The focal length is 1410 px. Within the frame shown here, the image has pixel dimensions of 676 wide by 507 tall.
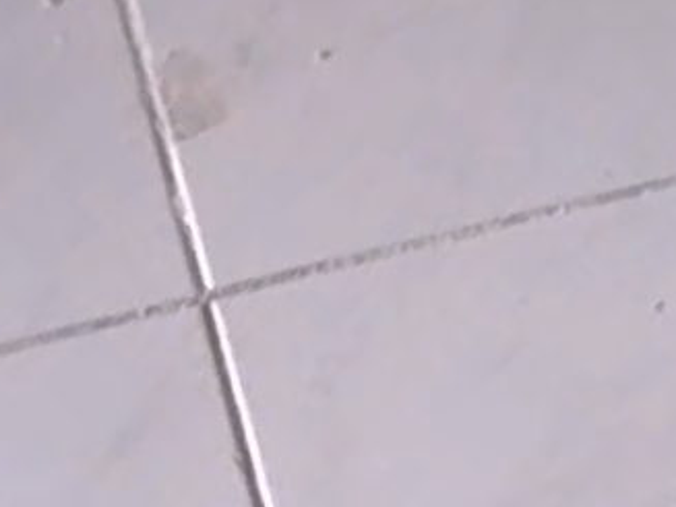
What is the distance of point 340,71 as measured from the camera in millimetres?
733

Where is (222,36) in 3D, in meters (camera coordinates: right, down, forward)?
(-0.061, -0.112, 0.740)

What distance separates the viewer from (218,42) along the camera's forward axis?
73.9 centimetres

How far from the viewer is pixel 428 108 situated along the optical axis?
0.726 metres

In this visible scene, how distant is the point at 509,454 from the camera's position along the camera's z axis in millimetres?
638

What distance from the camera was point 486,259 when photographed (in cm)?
68.6

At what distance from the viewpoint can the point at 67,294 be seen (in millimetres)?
669

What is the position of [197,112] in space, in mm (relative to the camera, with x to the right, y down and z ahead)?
(-72, -71, 719)

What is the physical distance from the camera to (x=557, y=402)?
649 millimetres

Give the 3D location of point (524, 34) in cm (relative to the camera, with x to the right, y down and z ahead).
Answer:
(9.4, -11.2, 74.6)

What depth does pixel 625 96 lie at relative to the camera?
0.731 metres

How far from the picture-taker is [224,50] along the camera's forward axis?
737 millimetres
